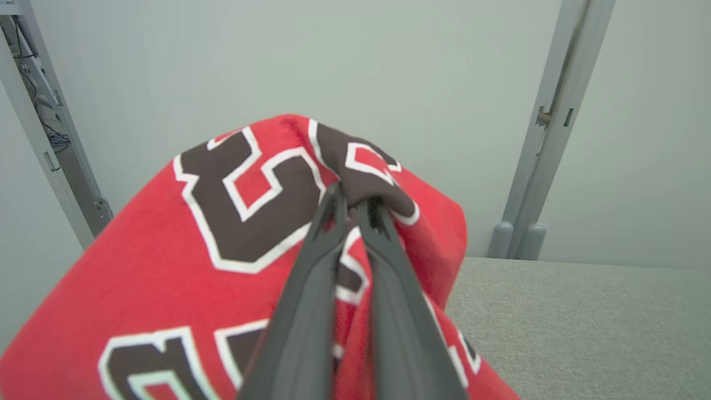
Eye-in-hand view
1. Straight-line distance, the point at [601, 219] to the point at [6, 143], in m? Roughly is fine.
1.09 m
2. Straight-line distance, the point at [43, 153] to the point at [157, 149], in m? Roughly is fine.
0.22 m
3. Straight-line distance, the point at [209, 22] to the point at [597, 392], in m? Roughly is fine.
0.71 m
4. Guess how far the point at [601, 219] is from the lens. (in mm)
705 mm
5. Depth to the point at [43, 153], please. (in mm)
478 mm
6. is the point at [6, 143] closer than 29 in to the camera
Yes
